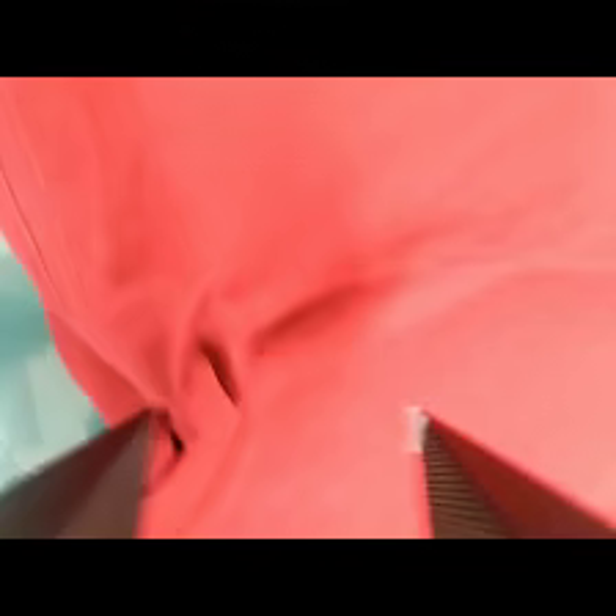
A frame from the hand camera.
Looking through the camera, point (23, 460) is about 21.8 centimetres away.
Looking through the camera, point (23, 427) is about 21.6 centimetres away.
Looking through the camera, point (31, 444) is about 21.8 centimetres away.
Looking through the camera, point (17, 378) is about 21.1 centimetres away.
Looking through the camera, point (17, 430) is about 21.5 centimetres away.
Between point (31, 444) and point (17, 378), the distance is 2.4 centimetres.
